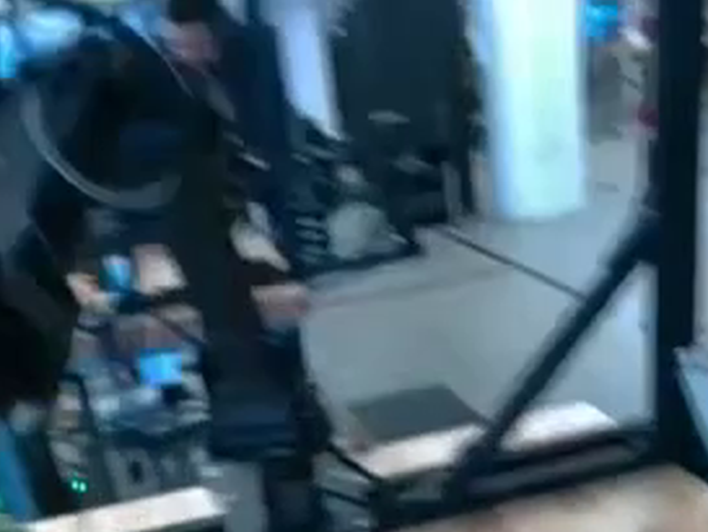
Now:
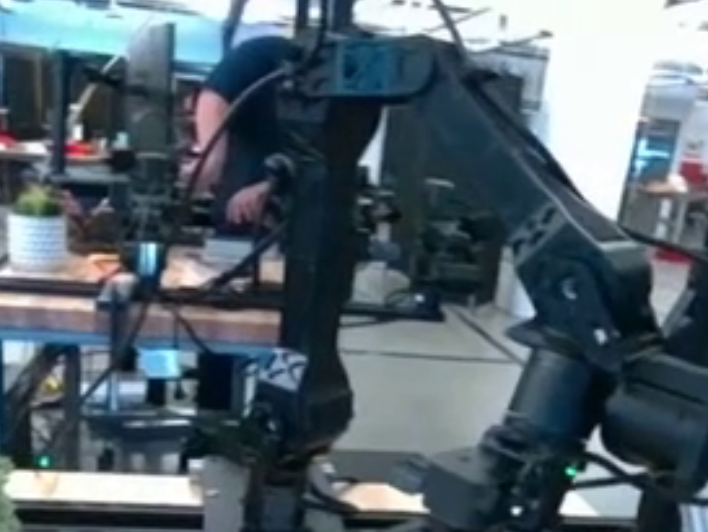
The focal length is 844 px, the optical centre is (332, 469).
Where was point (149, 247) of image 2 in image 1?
[116, 263]
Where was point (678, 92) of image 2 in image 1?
out of view
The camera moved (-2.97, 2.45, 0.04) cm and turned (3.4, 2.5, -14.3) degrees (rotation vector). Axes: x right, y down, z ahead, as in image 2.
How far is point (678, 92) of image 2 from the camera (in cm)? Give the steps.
Match in image 1: out of view, so can't triangulate
Depth by eye ≈ 507.9 cm
